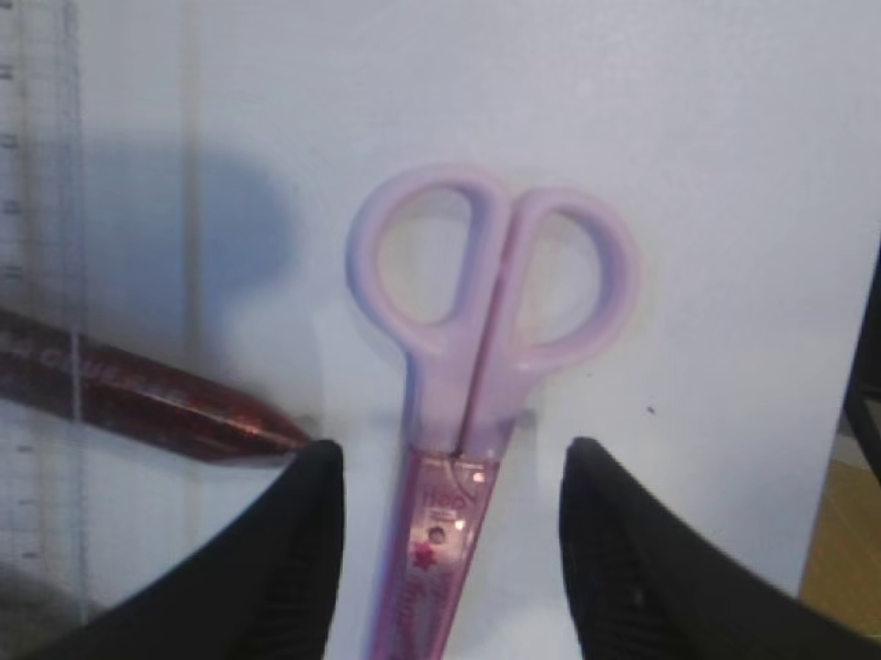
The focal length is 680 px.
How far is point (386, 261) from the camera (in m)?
0.12
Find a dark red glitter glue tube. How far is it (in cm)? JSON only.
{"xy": [138, 399], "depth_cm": 11.6}
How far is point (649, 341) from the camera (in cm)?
13.5
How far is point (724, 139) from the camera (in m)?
0.13
